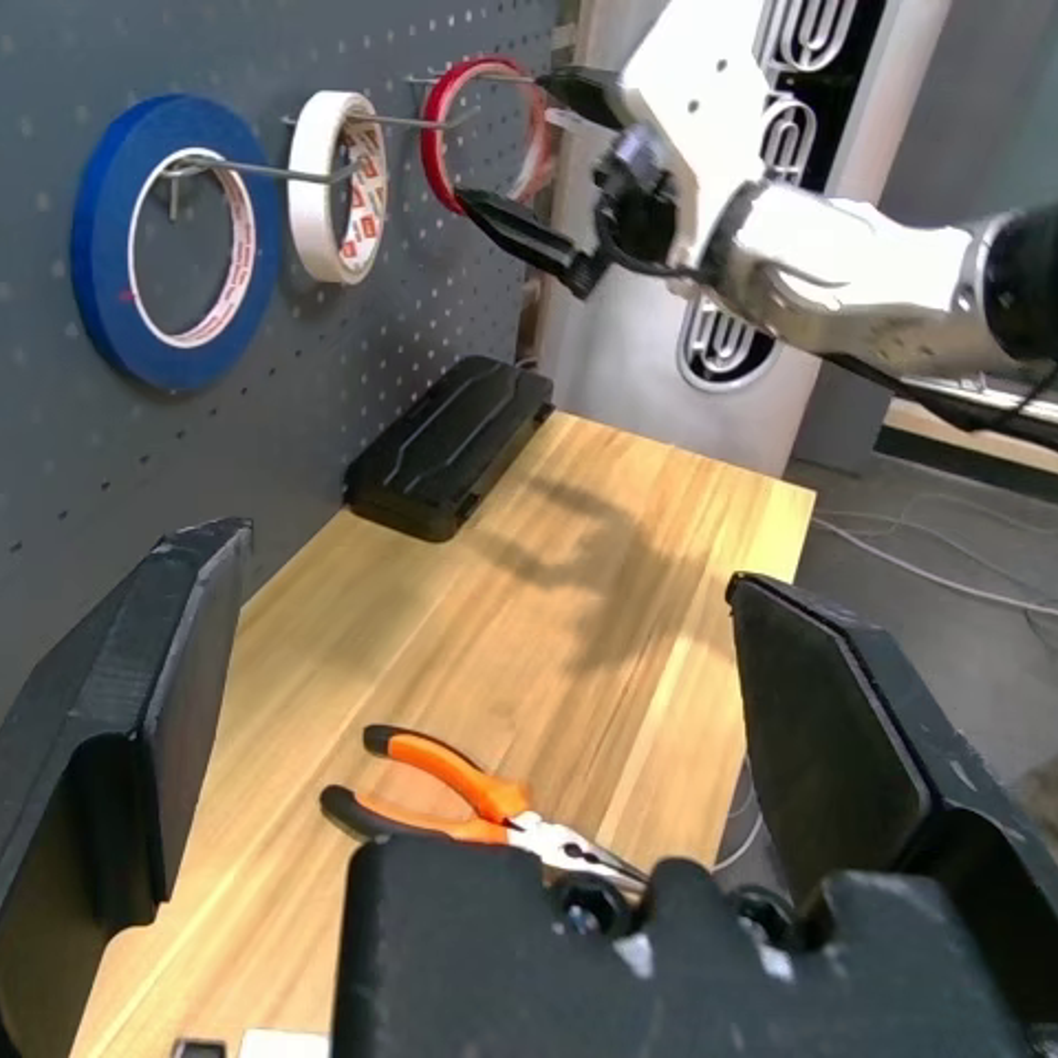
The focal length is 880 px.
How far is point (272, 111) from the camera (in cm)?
39.4
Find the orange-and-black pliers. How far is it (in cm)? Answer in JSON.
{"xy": [505, 821], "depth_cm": 39.9}
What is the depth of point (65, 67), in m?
0.295
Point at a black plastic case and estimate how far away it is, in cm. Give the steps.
Position in the image: (437, 461)
Edge pixels: (409, 411), (495, 480)
Size in pixels = √((495 - 409)² + (480 - 411)²) = 110 px
Real size ≈ 7.8 cm
Distance from the camera = focal length × real size / size in pixels = 880 × 7.8 / 110 = 62.4 cm
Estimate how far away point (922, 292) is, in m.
0.406
